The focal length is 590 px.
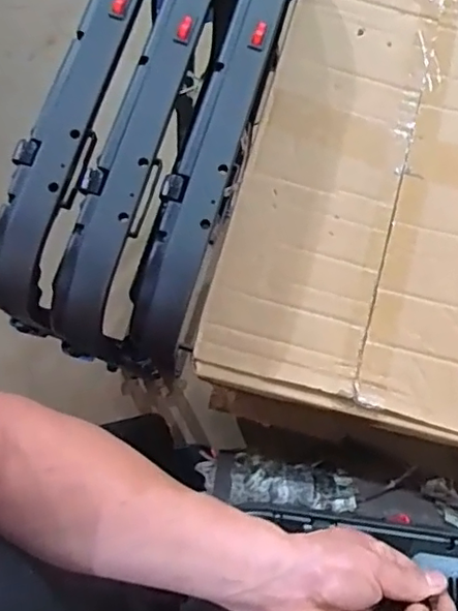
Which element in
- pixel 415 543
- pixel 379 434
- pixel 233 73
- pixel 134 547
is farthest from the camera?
pixel 379 434

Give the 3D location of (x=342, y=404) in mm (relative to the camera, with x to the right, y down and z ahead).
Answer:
(112, 96, 584)

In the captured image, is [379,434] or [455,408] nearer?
[455,408]

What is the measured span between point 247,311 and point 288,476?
7.07 inches

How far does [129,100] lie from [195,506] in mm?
345

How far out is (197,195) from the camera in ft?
1.61

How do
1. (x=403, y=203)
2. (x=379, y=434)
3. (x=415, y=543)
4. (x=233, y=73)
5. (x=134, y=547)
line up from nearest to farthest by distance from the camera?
(x=134, y=547), (x=233, y=73), (x=415, y=543), (x=403, y=203), (x=379, y=434)

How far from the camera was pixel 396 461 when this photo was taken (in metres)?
0.73

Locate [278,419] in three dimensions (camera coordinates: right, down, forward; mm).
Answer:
(68, 153, 818)

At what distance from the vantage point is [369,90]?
660mm

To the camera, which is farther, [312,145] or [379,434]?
[379,434]

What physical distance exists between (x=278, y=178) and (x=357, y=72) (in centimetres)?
16.1

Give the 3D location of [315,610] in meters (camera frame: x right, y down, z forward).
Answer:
(0.067, 0.229, 0.467)

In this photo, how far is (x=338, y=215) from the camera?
634 millimetres

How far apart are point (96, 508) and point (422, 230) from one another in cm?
41.2

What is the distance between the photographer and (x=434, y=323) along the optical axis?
1.970ft

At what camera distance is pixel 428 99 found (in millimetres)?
650

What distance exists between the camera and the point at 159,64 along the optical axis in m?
0.52

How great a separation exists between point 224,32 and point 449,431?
0.43m

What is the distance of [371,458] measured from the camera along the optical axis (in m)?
0.75

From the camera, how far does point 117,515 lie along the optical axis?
463mm

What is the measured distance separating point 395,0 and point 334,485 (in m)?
0.56

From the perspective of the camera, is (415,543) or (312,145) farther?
(312,145)
